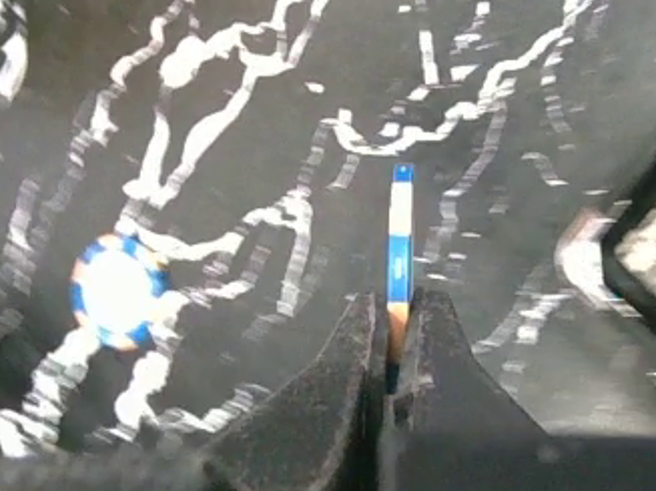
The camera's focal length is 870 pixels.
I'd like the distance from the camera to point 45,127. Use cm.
35.4 centimeters
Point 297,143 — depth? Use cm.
29.2 centimeters
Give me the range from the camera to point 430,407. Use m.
0.090 meters
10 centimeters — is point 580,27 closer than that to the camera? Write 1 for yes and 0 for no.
0
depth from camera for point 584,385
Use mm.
239 millimeters
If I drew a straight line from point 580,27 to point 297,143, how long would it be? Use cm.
10.1 centimeters
